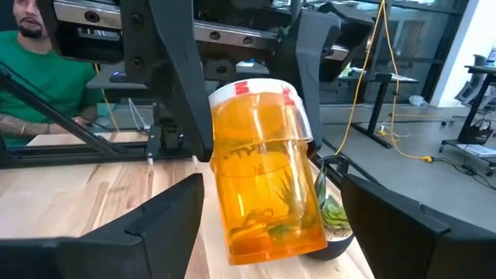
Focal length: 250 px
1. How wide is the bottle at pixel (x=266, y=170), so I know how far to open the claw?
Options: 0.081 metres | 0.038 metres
0.038 metres
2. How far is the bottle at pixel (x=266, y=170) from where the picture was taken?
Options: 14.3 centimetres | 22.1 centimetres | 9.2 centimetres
9.2 centimetres
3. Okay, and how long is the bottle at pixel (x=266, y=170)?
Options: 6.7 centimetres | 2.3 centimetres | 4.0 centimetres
6.7 centimetres
